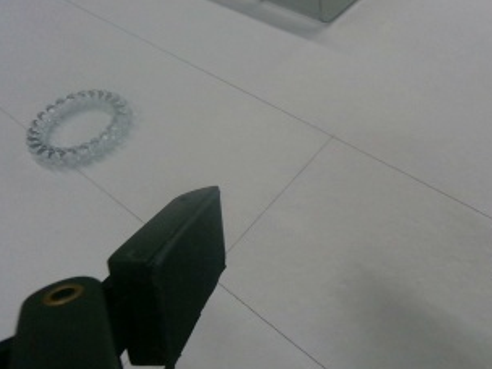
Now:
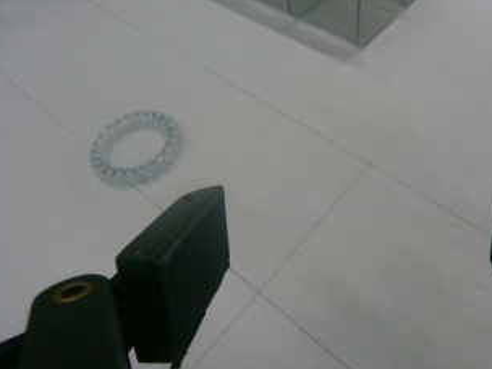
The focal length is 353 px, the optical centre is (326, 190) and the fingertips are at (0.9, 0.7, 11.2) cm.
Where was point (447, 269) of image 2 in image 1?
[418, 241]
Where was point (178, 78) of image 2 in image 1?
[130, 58]
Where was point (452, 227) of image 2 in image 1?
[423, 197]
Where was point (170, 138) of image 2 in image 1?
[117, 116]
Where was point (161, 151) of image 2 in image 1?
[106, 129]
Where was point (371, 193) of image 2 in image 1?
[335, 166]
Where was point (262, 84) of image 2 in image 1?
[220, 62]
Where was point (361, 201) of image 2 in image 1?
[325, 174]
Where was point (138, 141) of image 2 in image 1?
[81, 120]
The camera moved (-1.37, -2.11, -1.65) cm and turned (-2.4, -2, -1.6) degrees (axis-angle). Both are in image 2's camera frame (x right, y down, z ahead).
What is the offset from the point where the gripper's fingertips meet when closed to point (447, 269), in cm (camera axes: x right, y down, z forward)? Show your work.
Same point in image 1: (418, 241)
Lens distortion: small
Corrected for the turn = (418, 241) rotated by (2.4, 2, 1.6) degrees = (429, 229)
Disparity in y = 229 - 269 = -40 px
Pixels from centre = 229 - 190 = 39 px
Depth = (focal length · move down - pixels from centre · move ahead) / disparity = (353 · (-2.11) - 39 · (-1.65)) / (-40) = (-744.83 - (-64.35)) / (-40) = -680.48 / (-40) = 17.0 cm
Right of the camera = (x - centre x) · depth / focal length = (447 - 326) · 17.0 / 353 = 5.8 cm
Down from the camera = (y - centre y) · depth / focal length = (269 - 190) · 17.0 / 353 = 3.8 cm
From the fingertips = (right, down, depth) - fingertips = (5.8, 3.8, 17.0) - (0.9, 0.7, 11.2) = (4.9, 3.1, 5.8) cm
Would closing now pinch that exact spot? no
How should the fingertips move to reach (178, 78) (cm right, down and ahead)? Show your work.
Same point in image 1: (130, 58)
Lens distortion: small
Corrected for the turn = (130, 58) rotated by (2.4, 2, 1.6) degrees = (147, 38)
Disparity in y = 38 - 78 = -40 px
Pixels from centre = 38 - 190 = -152 px
Depth = (focal length · move down - pixels from centre · move ahead) / disparity = (353 · (-2.11) - (-152) · (-1.65)) / (-40) = (-744.83 - 250.8) / (-40) = -995.63 / (-40) = 24.9 cm
Right of the camera = (x - centre x) · depth / focal length = (178 - 326) · 24.9 / 353 = -10.4 cm
Down from the camera = (y - centre y) · depth / focal length = (78 - 190) · 24.9 / 353 = -7.9 cm
From the fingertips = (right, down, depth) - fingertips = (-10.4, -7.9, 24.9) - (0.9, 0.7, 11.2) = (-11.3, -8.6, 13.7) cm
Would closing now pinch that exact spot? no
